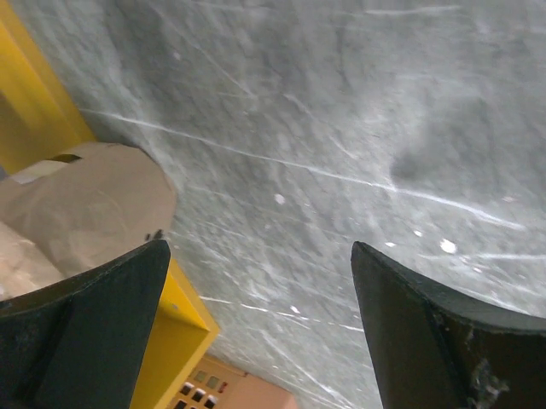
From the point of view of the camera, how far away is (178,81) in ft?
0.614

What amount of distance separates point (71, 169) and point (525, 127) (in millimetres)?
233

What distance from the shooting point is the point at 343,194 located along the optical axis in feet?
0.584

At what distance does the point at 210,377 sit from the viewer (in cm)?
42.5

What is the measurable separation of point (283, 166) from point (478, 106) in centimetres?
9.6

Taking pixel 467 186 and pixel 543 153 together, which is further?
pixel 467 186

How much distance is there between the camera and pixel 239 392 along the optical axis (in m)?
0.398

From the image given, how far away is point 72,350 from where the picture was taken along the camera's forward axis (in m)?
0.078

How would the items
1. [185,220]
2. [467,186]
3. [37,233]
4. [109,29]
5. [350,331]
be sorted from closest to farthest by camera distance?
[467,186] < [37,233] < [109,29] < [350,331] < [185,220]

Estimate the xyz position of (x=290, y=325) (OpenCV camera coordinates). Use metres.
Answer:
(0.016, 0.103, 0.290)

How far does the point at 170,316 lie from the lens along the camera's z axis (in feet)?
1.288

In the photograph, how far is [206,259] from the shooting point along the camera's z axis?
29.4cm

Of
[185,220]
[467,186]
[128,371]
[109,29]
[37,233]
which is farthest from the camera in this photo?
[185,220]

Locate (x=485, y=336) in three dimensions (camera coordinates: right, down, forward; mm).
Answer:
(38, 23, 59)

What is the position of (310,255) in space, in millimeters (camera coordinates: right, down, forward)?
(25, 32, 221)

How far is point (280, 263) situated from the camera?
24.3 cm

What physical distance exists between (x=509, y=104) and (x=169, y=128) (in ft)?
0.592

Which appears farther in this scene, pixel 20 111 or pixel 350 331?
pixel 20 111

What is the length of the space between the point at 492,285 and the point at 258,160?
0.138 meters

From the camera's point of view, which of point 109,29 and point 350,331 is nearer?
point 109,29

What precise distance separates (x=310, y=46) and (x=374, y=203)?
0.082 m

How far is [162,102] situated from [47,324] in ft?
0.532

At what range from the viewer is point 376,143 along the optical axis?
151 mm
